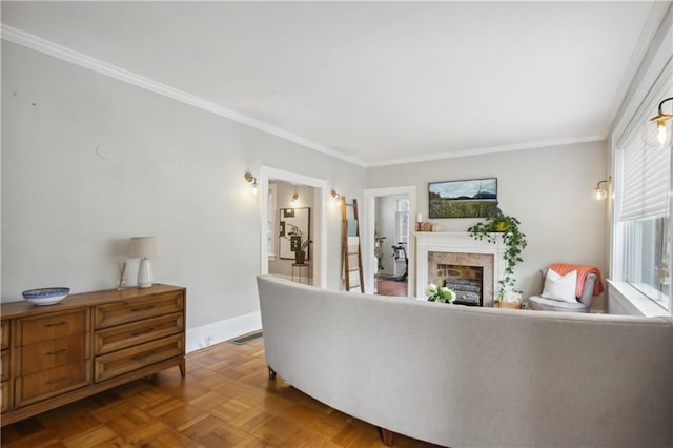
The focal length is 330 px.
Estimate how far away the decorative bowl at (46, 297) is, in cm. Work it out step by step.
Opposite edges: (21, 295), (69, 292)
Actual size ≈ 30.3 cm
Apparent size = √((69 - 21)² + (295 - 292)²) = 48 px
Distance = focal length · actual size / apparent size = 330 · 30.3 / 48 = 208.3 cm
